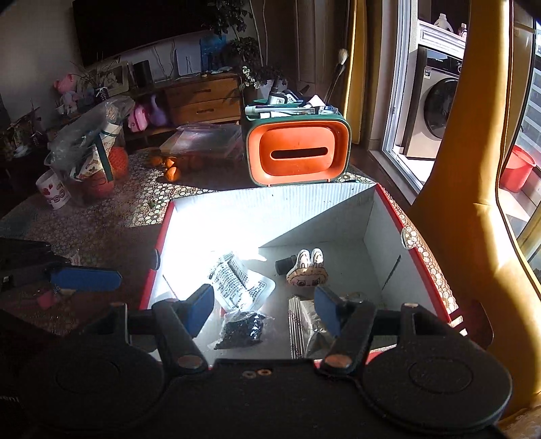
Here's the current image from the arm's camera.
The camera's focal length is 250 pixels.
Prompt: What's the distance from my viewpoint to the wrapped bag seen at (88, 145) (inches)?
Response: 17.3 in

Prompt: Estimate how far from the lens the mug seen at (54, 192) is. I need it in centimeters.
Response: 48.6 cm

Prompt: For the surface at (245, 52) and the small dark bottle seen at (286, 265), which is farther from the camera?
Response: the surface at (245, 52)

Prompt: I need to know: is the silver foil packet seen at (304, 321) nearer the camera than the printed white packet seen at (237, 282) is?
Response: yes

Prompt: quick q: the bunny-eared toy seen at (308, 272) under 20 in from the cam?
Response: yes

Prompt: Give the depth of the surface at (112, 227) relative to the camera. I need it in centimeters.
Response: 44.3 cm

